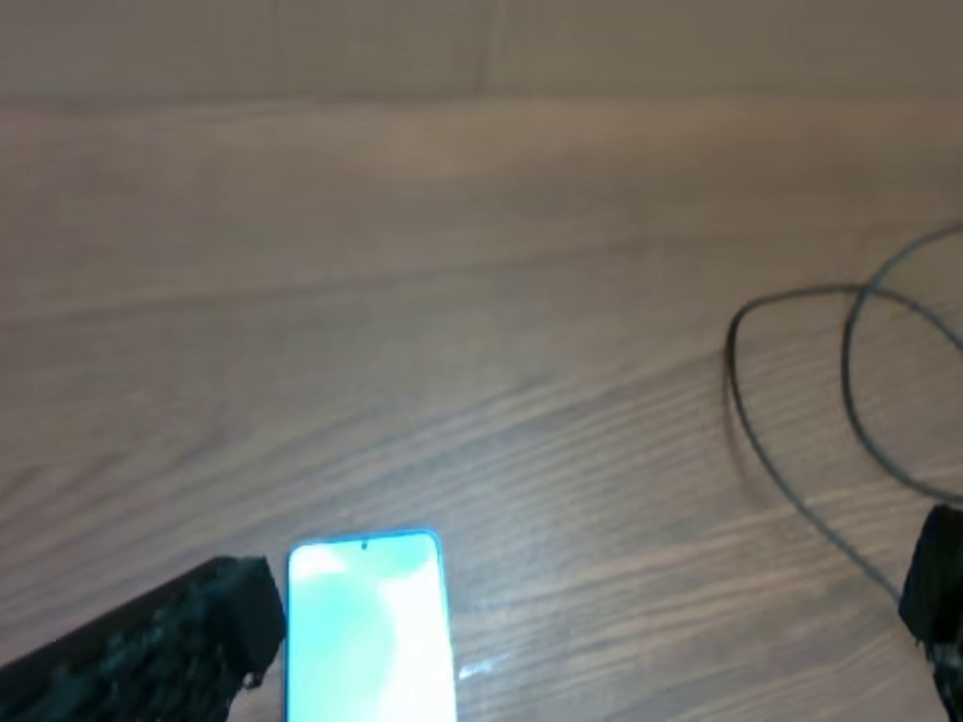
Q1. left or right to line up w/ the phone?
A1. left

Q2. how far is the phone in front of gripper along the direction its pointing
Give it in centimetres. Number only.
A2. 14.9

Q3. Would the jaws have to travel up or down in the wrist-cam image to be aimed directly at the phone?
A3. down

